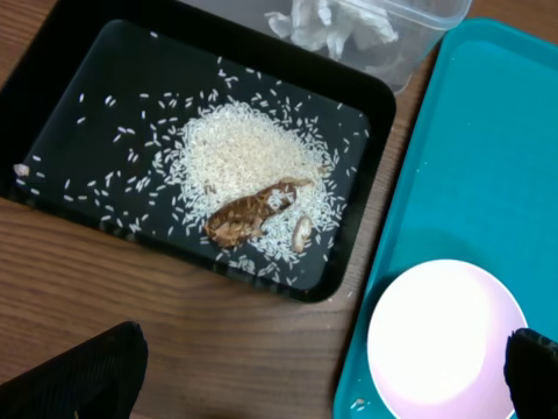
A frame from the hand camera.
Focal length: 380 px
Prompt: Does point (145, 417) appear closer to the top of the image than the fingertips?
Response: No.

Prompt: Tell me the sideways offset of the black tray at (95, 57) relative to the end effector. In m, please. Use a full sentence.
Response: The left/right displacement of the black tray at (95, 57) relative to the tool tip is 0.193 metres to the left.

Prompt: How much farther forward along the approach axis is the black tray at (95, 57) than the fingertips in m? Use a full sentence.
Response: Along the gripper's pointing direction, the black tray at (95, 57) lies ahead of the fingertips by 0.264 metres.

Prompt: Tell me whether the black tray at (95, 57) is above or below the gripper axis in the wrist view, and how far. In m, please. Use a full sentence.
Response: In the gripper's frame, the black tray at (95, 57)'s up/down displacement from the approach line is 0.049 metres up.

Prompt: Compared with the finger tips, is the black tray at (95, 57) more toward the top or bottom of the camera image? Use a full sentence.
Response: The black tray at (95, 57) is nearer the top of the camera image than the finger tips.

